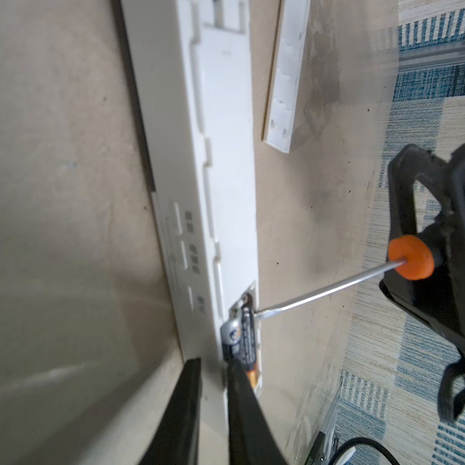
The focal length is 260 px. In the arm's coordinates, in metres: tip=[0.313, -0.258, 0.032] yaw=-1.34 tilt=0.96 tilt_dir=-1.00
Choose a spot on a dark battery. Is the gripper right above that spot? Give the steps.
Dark battery: at (245, 342)
Spot straight below the gripper: (211, 374)
Offset right in the picture ≈ 0.011 m
Offset up in the picture ≈ 0.010 m
Picture right, in the arm's axes = (cos(yaw), sin(yaw)) = (cos(-1.34), sin(-1.34)) = (0.229, -0.973)
Picture up, in the arm's axes = (-sin(yaw), cos(yaw)) = (0.973, 0.229)
Move = offset right * picture right + offset up * picture up = 0.011 * (0.229, -0.973) + 0.010 * (0.973, 0.229) = (0.012, -0.008) m
New position = tip + move = (0.313, -0.258) + (0.012, -0.008) = (0.325, -0.266) m
Distance to move = sqrt(0.012^2 + (-0.008)^2) = 0.014 m
Lined up (within 0.02 m)? 0.014 < 0.02, so yes
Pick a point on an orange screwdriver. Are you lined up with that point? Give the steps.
Orange screwdriver: at (411, 257)
Spot straight below the gripper: (211, 374)
Offset right in the picture ≈ 0.093 m
Offset up in the picture ≈ 0.028 m
Picture right, in the arm's axes = (cos(yaw), sin(yaw)) = (cos(-1.34), sin(-1.34)) = (0.229, -0.973)
Picture up, in the arm's axes = (-sin(yaw), cos(yaw)) = (0.973, 0.229)
Move = offset right * picture right + offset up * picture up = 0.093 * (0.229, -0.973) + 0.028 * (0.973, 0.229) = (0.049, -0.084) m
New position = tip + move = (0.313, -0.258) + (0.049, -0.084) = (0.362, -0.342) m
Distance to move = sqrt(0.049^2 + (-0.084)^2) = 0.097 m
Lined up (within 0.02 m)? 0.097 >= 0.02, so no
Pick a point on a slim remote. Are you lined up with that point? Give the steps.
Slim remote: at (219, 161)
Spot straight below the gripper: (211, 374)
Offset right in the picture ≈ -0.007 m, ignoring height (the point only appears right of the landing spot because of the viewpoint)
Offset up in the picture ≈ 0.070 m
Picture right, in the arm's axes = (cos(yaw), sin(yaw)) = (cos(-1.34), sin(-1.34)) = (0.229, -0.973)
Picture up, in the arm's axes = (-sin(yaw), cos(yaw)) = (0.973, 0.229)
Move = offset right * picture right + offset up * picture up = -0.007 * (0.229, -0.973) + 0.070 * (0.973, 0.229) = (0.067, 0.023) m
New position = tip + move = (0.313, -0.258) + (0.067, 0.023) = (0.380, -0.235) m
Distance to move = sqrt(0.067^2 + 0.023^2) = 0.071 m
Lined up (within 0.02 m)? 0.071 >= 0.02, so no
